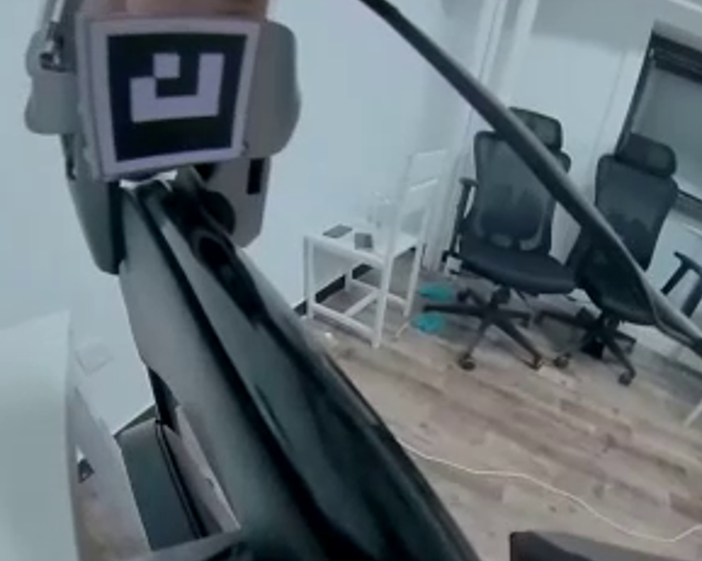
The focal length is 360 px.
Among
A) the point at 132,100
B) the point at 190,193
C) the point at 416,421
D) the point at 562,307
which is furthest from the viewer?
the point at 562,307

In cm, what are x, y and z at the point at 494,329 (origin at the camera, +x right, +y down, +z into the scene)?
(79.1, 25.3, 191.3)

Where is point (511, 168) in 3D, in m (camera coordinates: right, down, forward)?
(0.820, -0.613, 1.825)

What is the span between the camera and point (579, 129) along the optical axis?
1.86 metres

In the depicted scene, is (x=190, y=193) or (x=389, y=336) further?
(x=389, y=336)

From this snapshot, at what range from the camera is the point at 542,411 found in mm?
1383

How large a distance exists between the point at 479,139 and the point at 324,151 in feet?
2.81

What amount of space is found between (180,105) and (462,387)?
1551mm

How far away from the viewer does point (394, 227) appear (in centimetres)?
140.0

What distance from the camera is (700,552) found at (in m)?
0.75

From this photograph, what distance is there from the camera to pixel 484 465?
1131 millimetres

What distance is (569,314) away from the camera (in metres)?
2.05

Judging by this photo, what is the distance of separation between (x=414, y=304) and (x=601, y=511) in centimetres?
138.6

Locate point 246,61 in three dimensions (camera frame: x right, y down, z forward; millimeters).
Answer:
(-40, -84, 134)

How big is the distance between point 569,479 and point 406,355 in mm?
882

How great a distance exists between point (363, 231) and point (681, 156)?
220.2 centimetres

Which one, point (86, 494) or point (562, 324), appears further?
point (562, 324)

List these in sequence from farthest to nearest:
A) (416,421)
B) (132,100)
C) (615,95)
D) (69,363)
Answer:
(615,95), (416,421), (69,363), (132,100)

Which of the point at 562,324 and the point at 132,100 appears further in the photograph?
the point at 562,324

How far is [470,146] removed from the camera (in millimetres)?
2062

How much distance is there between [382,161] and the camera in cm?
202.3

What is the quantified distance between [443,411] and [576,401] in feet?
2.31

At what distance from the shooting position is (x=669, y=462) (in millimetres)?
1131
